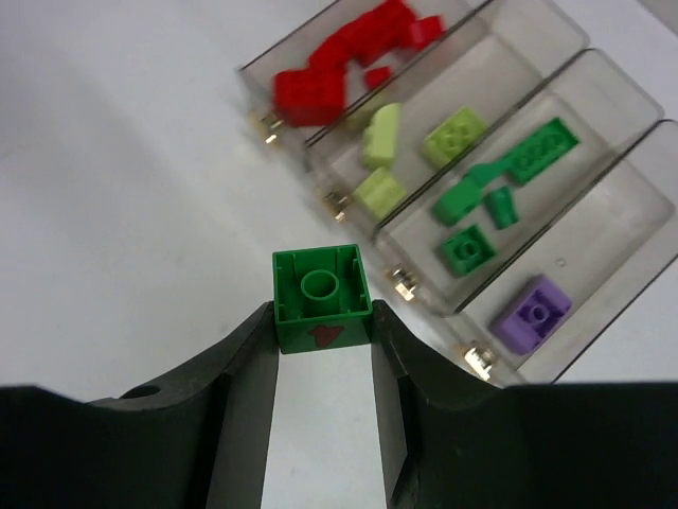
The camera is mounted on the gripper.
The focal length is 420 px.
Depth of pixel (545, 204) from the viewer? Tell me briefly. It's about 36.0 centimetres away.
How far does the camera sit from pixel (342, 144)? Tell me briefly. 36.4 centimetres from the camera.
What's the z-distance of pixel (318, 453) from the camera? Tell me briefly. The camera is 32.7 centimetres from pixel (318, 453).
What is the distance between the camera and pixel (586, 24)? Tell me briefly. It's roughly 39.1 centimetres from the lens.
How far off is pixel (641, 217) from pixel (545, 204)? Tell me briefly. Straight line: 8.6 centimetres.
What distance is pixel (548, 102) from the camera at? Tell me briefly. Approximately 37.6 centimetres.
